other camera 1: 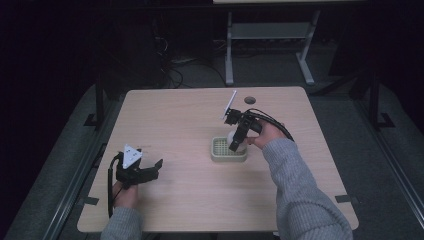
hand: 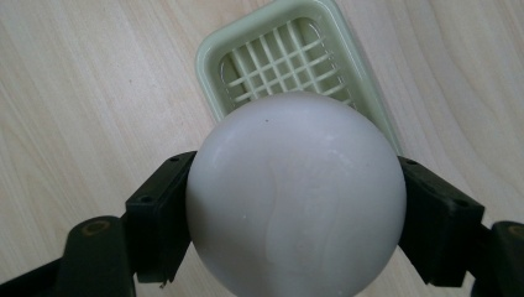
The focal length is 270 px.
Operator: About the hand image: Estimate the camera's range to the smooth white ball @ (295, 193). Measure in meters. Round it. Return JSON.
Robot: {"estimate_m": 0.07}
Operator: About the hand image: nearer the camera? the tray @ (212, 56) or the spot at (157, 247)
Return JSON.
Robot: {"estimate": "spot at (157, 247)"}
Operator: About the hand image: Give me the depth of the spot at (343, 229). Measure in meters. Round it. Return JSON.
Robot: {"estimate_m": 0.07}
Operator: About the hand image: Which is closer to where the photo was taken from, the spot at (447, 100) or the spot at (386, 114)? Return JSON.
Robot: {"estimate": "spot at (386, 114)"}
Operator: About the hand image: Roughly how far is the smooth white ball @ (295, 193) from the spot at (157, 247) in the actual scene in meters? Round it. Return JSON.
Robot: {"estimate_m": 0.04}
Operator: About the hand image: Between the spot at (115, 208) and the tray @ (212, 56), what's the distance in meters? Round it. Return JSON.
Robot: {"estimate_m": 0.13}
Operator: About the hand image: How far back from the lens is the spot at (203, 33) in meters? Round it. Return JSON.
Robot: {"estimate_m": 0.18}
